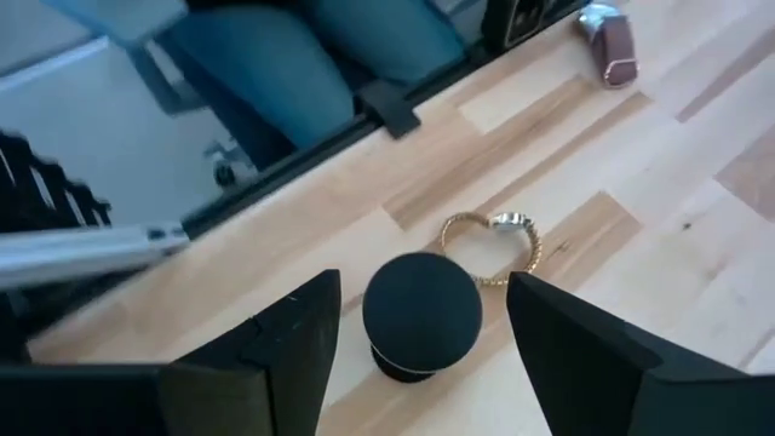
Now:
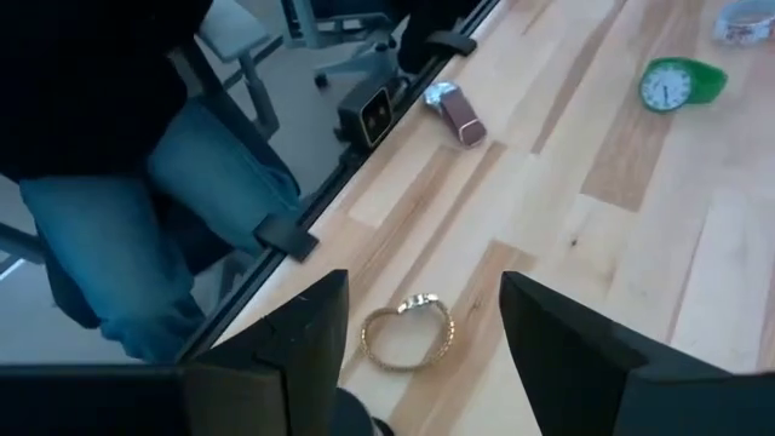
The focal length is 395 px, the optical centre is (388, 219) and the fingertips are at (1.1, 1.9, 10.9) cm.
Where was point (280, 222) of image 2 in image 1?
[385, 90]
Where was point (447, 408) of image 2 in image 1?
[502, 330]
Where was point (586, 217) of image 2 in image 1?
[711, 205]
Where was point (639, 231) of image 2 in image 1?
[762, 240]
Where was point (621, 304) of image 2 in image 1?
[716, 303]
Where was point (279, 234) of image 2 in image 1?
[381, 101]
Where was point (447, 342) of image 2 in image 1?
[527, 269]
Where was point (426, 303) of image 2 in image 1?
[519, 224]
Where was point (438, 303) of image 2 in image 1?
[531, 229]
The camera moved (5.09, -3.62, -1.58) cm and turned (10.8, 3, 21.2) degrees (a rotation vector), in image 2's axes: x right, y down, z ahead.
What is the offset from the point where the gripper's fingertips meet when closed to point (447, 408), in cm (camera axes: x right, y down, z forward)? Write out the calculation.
In image 1: (502, 330)
Lens distortion: small
With the camera's turn undone = (502, 330) rotated by (-10.8, -3, -21.2) degrees = (534, 362)
Shift in x = 534 − 447 = 87 px
Pixels from centre = 534 − 388 = 146 px
Depth = (focal length × move right − pixels from centre × move ahead) / shift = (395 × 5.09 − 146 × (-1.58)) / 87 = (2010.55 − (-230.68)) / 87 = 2241.23 / 87 = 25.8 cm
Right of the camera = (x − centre x) × depth / focal length = (447 − 388) × 25.8 / 395 = 3.9 cm
Down from the camera = (y − centre y) × depth / focal length = (408 − 219) × 25.8 / 395 = 12.3 cm
From the fingertips = (right, down, depth) − fingertips = (3.9, 12.3, 25.8) − (1.1, 1.9, 10.9) = (2.8, 10.4, 14.9) cm
Between the fingers? no
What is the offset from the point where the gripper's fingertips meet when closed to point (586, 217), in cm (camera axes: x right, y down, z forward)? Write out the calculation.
In image 1: (711, 205)
Lens distortion: small
With the camera's turn undone = (711, 205) rotated by (-10.8, -3, -21.2) degrees = (662, 171)
Shift in x = 662 − 586 = 76 px
Pixels from centre = 662 − 388 = 274 px
Depth = (focal length × move right − pixels from centre × move ahead) / shift = (395 × 5.09 − 274 × (-1.58)) / 76 = (2010.55 − (-432.92)) / 76 = 2443.47 / 76 = 32.2 cm
Right of the camera = (x − centre x) × depth / focal length = (586 − 388) × 32.2 / 395 = 16.1 cm
Down from the camera = (y − centre y) × depth / focal length = (217 − 219) × 32.2 / 395 = -0.2 cm
From the fingertips = (right, down, depth) − fingertips = (16.1, -0.2, 32.2) − (1.1, 1.9, 10.9) = (15.0, -2.1, 21.3) cm
Between the fingers? no
